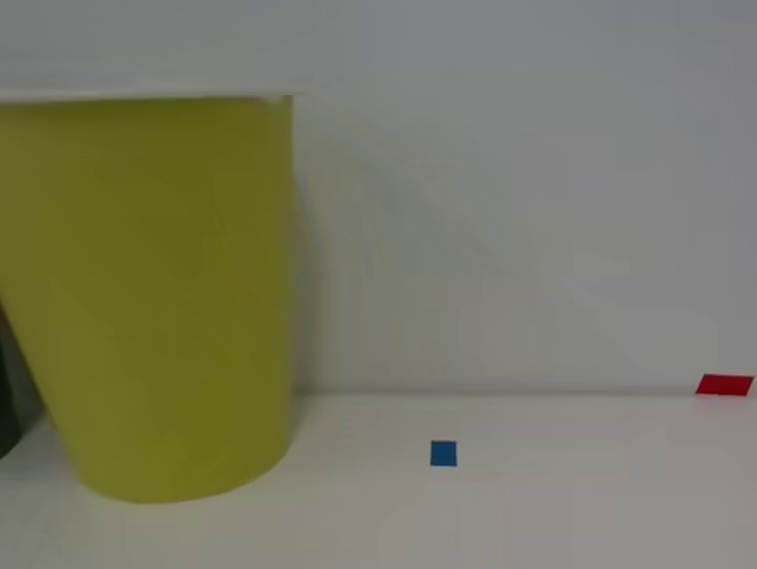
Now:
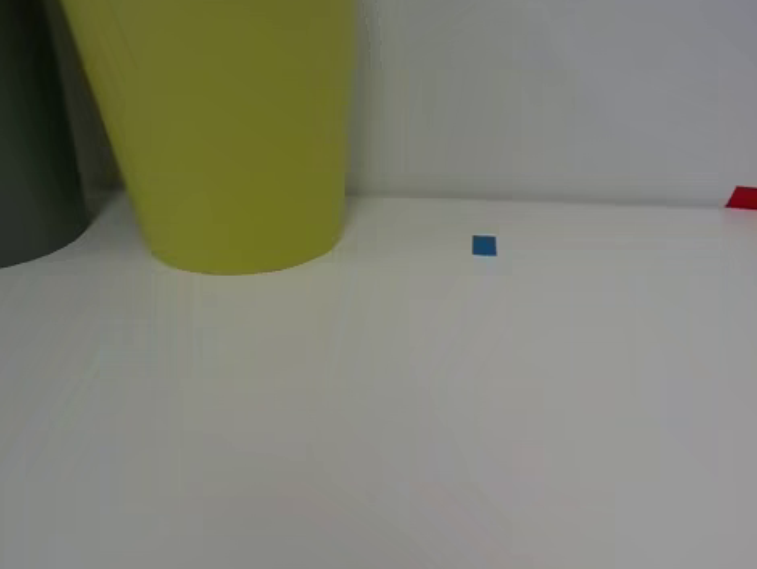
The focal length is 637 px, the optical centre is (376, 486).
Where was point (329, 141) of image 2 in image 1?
[268, 362]
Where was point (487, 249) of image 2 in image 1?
[446, 455]
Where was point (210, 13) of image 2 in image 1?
[126, 259]
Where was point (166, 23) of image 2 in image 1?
[80, 269]
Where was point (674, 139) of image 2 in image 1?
[633, 332]
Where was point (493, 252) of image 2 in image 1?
[453, 458]
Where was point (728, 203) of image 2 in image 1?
[698, 390]
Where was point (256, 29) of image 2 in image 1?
[179, 270]
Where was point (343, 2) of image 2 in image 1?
[276, 234]
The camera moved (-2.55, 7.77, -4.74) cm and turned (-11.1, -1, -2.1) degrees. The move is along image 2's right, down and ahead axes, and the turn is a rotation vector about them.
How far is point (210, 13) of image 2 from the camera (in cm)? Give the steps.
Match in image 1: (126, 259)
Lens distortion: too large to triangulate
Depth: about 34.0 cm
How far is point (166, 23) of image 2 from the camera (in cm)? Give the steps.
Match in image 1: (80, 269)
Lens distortion: too large to triangulate
Depth: about 34.2 cm
